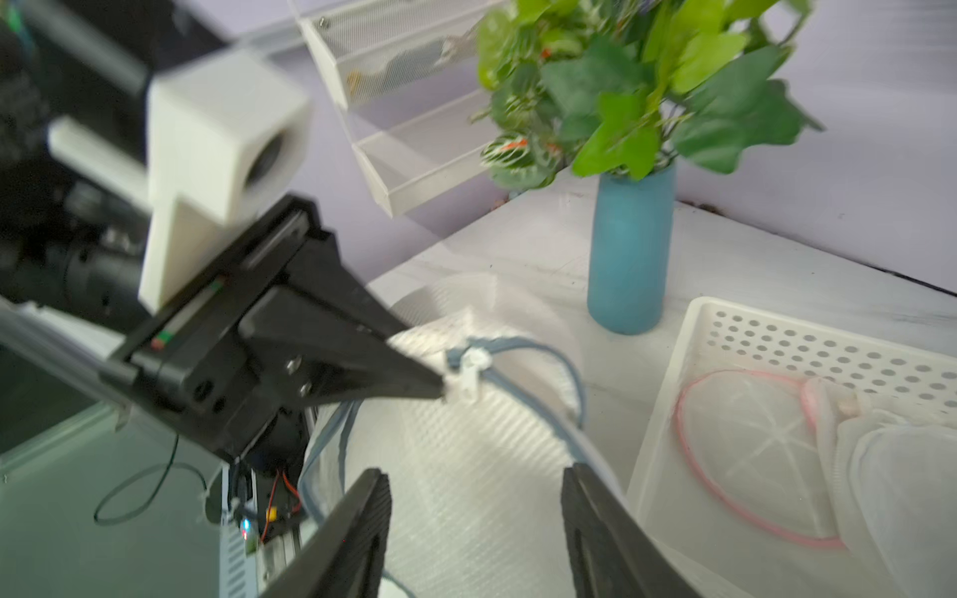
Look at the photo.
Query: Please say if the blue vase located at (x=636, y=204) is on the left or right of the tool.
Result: Right.
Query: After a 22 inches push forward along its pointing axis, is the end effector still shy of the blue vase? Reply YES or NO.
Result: NO.
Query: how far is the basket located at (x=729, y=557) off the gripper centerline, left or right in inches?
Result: Right: 8.7 inches.
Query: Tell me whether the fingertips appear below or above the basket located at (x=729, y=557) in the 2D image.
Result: Above.
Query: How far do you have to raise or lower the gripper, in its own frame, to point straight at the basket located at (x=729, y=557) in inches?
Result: Down: 9.2 inches.
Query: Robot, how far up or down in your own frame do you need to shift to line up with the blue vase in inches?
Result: Up: 0.4 inches.
